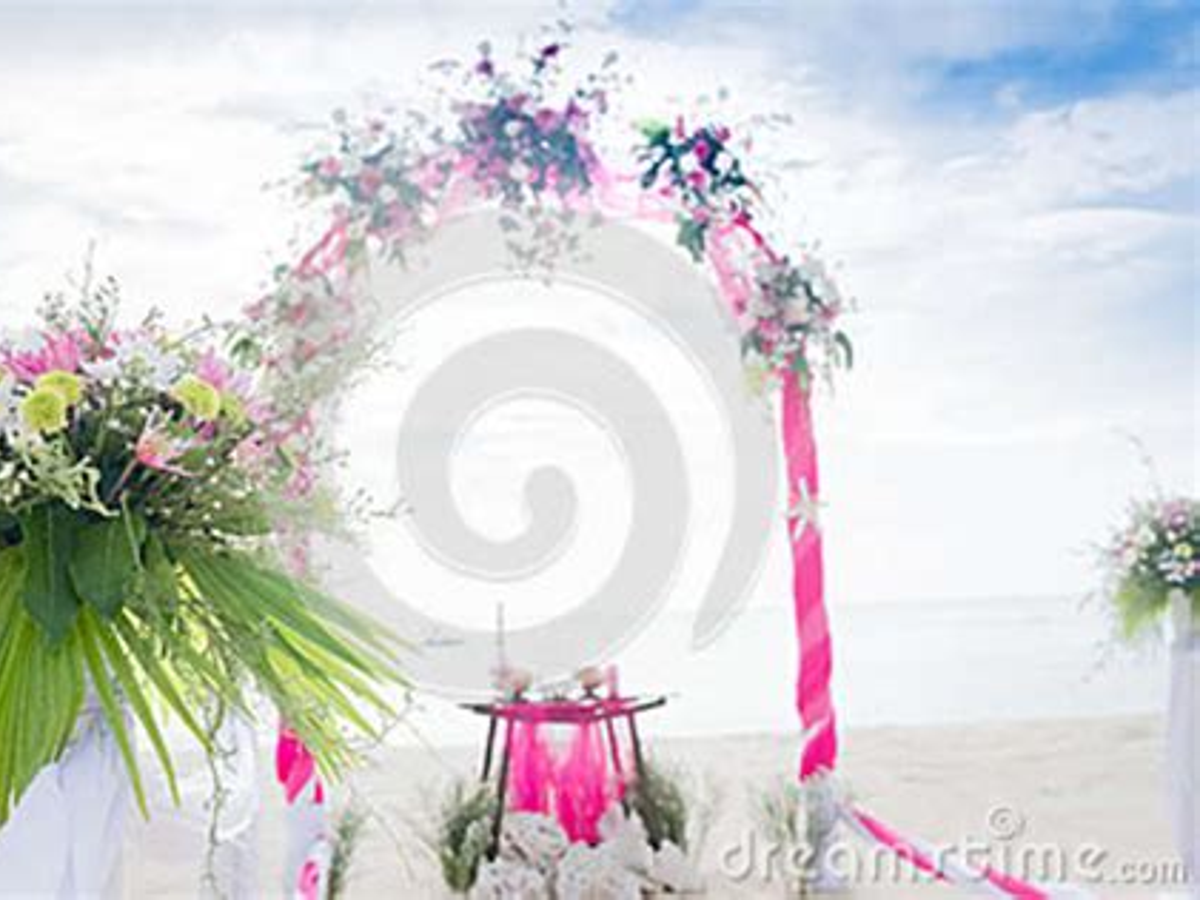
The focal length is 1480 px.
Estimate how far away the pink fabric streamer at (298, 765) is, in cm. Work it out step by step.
Edges: (283, 726), (303, 795)
Real span ≈ 13.7 cm
Apparent span = sqrt((303 - 283)^2 + (795 - 726)^2) = 72 px
Distance from the camera = focal length * real span / apparent span = 1480 * 13.7 / 72 = 281.6 cm
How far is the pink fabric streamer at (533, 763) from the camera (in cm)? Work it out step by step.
Edges: (532, 722), (529, 812)
Real span ≈ 19.1 cm
Apparent span = sqrt((532 - 529)^2 + (812 - 722)^2) = 90 px
Distance from the camera = focal length * real span / apparent span = 1480 * 19.1 / 90 = 314.1 cm
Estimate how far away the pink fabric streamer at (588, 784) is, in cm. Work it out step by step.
Edges: (585, 723), (585, 842)
Real span ≈ 25.2 cm
Apparent span = 842 - 723 = 119 px
Distance from the camera = focal length * real span / apparent span = 1480 * 25.2 / 119 = 313.4 cm
